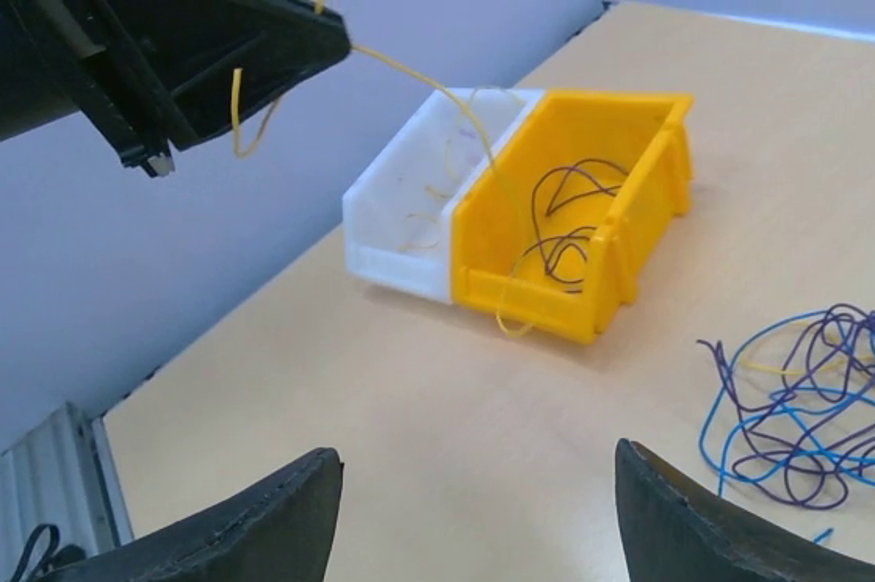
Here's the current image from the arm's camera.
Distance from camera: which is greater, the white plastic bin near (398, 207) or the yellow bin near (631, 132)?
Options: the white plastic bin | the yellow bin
the white plastic bin
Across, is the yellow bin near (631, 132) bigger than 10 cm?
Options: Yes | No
Yes
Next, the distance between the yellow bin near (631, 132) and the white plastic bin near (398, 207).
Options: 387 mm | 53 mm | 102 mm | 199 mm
199 mm
